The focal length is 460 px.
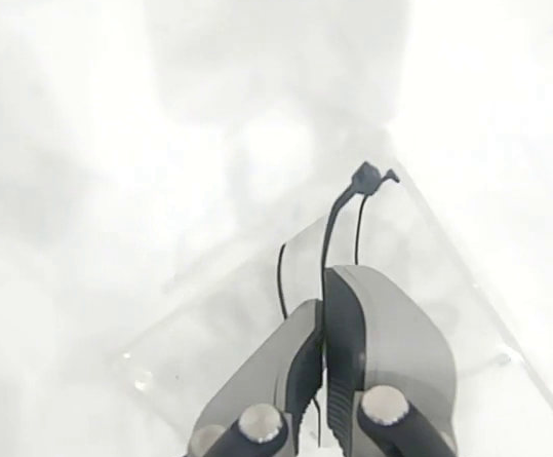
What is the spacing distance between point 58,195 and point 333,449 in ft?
0.445

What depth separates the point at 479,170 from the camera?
130 millimetres

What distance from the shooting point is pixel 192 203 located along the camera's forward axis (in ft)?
0.493

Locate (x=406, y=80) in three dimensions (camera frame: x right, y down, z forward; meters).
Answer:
(0.036, -0.039, 0.128)

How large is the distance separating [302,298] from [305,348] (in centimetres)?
5.0

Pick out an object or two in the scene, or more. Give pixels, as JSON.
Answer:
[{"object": "black zip tie", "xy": [365, 176]}, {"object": "clear sheet", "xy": [507, 404]}]

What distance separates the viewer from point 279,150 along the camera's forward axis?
0.140 m

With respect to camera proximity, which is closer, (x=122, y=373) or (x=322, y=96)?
(x=322, y=96)

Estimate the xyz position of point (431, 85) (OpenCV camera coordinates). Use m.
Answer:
(0.043, -0.037, 0.127)

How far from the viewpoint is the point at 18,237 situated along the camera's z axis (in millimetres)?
166

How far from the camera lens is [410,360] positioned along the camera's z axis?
93mm

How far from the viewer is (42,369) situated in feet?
0.605

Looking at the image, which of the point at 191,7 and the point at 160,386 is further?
the point at 160,386

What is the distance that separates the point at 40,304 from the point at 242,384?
113 mm

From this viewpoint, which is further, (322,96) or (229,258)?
(229,258)

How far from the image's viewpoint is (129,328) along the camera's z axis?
0.170 meters

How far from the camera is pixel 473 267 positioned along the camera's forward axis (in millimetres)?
139

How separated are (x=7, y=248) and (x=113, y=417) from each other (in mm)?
77
